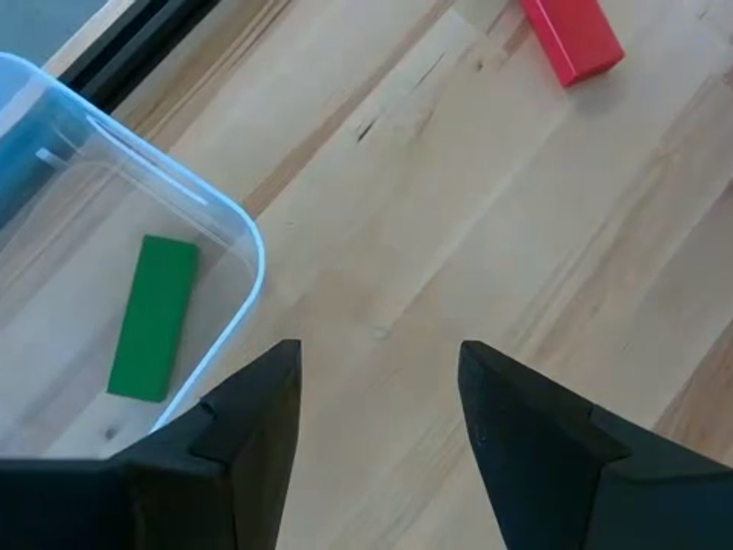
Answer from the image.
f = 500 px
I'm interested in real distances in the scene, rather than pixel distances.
The distance from point x=324, y=196 to point x=440, y=42 is 4.3 inches.
Along the camera's viewing axis, point x=440, y=42 is 10.8 inches out.
The estimated depth of point x=180, y=118 from the camera is 10.1 inches.
